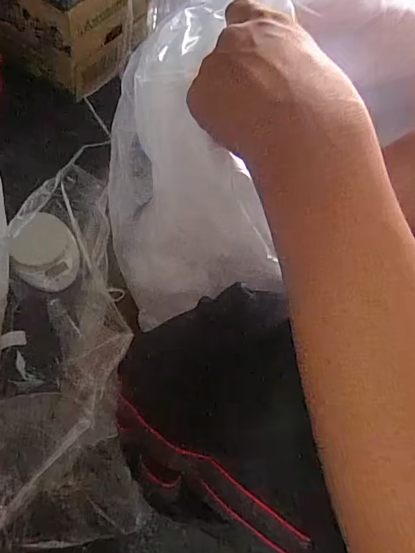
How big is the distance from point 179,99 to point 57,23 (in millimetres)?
643

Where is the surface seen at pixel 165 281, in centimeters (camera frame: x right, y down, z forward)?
(-4.1, 0.3, 39.7)

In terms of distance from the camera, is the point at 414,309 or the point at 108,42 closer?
the point at 414,309

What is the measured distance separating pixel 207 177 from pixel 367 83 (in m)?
0.235

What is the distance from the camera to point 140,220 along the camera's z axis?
16.74 inches

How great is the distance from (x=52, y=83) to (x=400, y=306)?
2.946ft

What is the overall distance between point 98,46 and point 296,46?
2.571 ft

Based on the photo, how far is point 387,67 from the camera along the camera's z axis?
43.0 cm

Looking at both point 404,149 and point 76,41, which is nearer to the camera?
point 404,149

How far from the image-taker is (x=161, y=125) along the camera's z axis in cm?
33.1

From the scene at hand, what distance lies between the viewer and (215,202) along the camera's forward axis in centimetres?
31.6

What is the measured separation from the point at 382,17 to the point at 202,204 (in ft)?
0.814

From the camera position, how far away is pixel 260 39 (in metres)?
0.230

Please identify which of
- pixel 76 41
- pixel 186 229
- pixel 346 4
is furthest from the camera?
pixel 76 41

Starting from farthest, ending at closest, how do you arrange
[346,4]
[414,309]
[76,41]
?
[76,41] → [346,4] → [414,309]

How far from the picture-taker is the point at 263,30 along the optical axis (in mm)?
234

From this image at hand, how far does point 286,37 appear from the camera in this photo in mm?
228

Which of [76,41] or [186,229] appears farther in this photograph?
[76,41]

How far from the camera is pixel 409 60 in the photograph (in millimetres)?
424

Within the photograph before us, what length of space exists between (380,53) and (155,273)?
0.295 metres

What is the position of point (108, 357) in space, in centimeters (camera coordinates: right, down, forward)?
(-9.4, 7.3, 39.4)

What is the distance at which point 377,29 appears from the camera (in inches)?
15.94

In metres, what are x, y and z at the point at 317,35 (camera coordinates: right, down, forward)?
(0.098, -0.224, 0.401)
